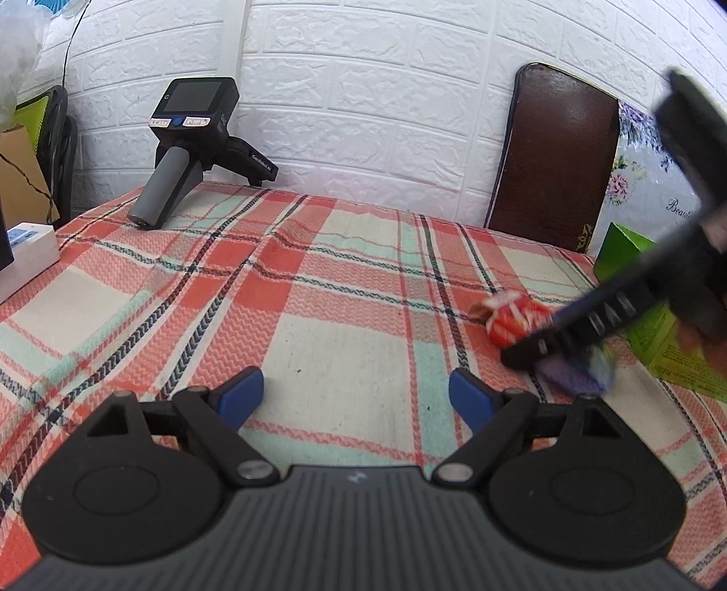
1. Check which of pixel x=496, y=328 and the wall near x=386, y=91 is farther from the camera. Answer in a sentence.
The wall near x=386, y=91 is more distant.
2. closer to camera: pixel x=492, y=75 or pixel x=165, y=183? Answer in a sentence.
The closer one is pixel x=165, y=183.
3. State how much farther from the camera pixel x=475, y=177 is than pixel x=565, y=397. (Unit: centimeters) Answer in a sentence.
Pixel x=475, y=177 is farther by 25.4 cm.
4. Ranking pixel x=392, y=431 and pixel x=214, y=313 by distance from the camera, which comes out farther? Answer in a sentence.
Pixel x=214, y=313, it's more distant.
